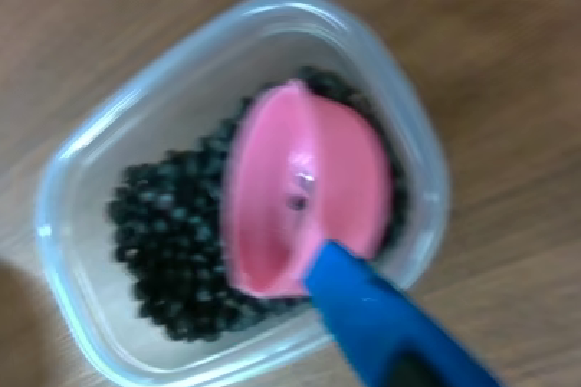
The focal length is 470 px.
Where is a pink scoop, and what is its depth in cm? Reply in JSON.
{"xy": [332, 184], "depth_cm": 16.7}
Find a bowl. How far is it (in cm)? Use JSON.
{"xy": [275, 35], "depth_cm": 16.5}
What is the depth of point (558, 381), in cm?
20.3
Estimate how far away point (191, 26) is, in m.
0.254
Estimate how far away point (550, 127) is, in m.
0.198
